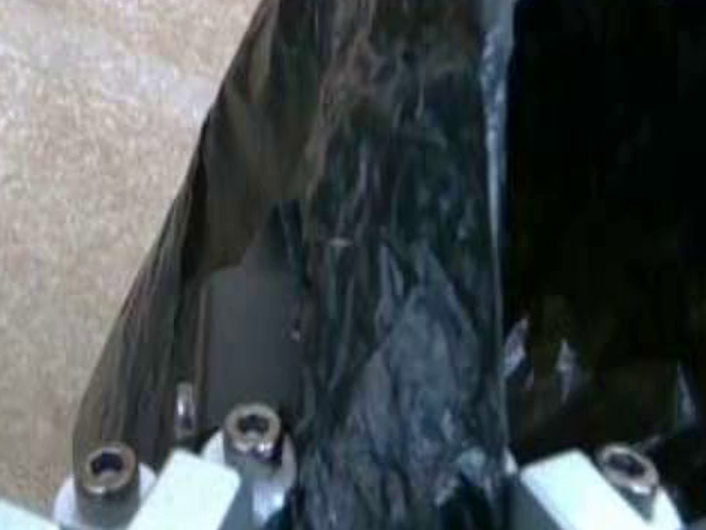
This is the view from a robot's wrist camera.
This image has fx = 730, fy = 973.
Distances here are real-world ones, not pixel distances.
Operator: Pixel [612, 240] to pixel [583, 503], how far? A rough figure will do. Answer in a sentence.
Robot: They're about 161 mm apart.
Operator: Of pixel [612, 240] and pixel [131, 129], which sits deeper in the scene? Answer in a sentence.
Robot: My answer is pixel [131, 129].
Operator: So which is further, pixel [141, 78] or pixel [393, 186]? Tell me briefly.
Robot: Looks like pixel [141, 78].
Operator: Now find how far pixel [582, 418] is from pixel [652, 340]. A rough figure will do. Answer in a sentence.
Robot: They're about 27 mm apart.
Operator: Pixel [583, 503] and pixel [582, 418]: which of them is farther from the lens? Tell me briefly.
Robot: Pixel [582, 418].
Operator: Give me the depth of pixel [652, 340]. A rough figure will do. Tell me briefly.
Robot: Roughly 237 mm from the viewpoint.
